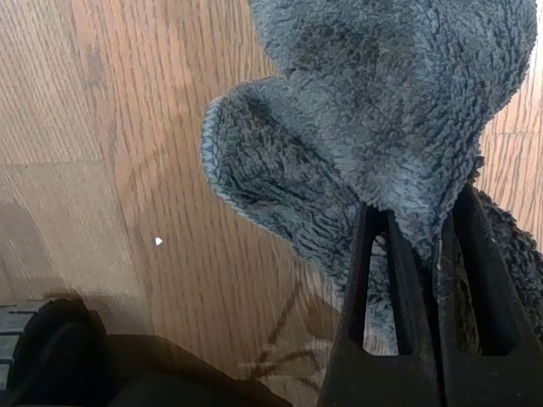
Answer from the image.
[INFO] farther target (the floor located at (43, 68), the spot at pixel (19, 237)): The spot at pixel (19, 237)
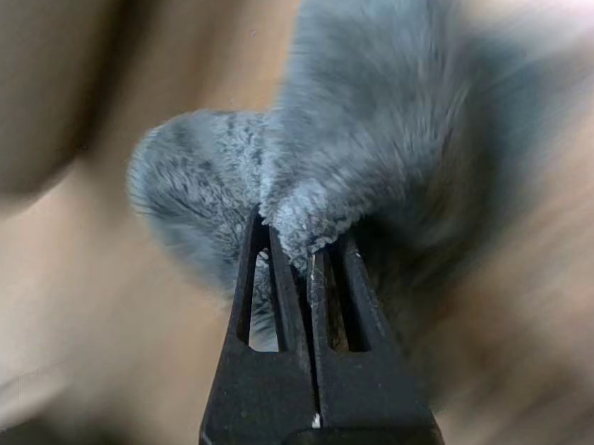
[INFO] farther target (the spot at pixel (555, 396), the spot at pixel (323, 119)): The spot at pixel (555, 396)
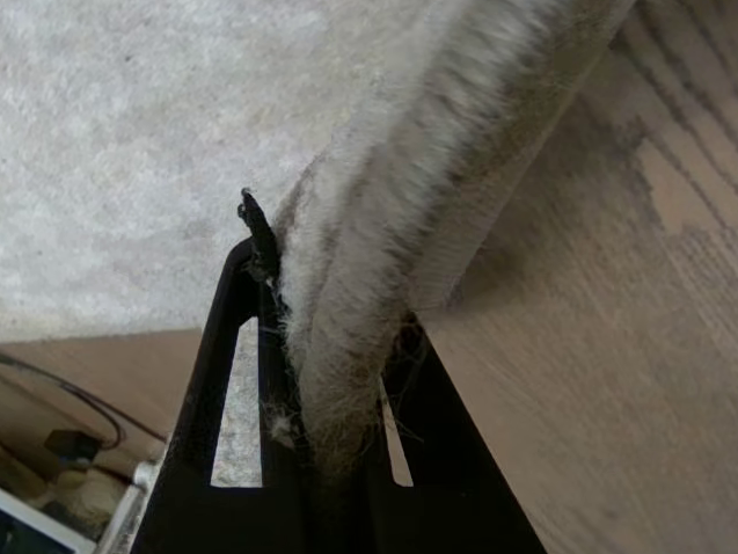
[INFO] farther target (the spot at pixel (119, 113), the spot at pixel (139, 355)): The spot at pixel (139, 355)
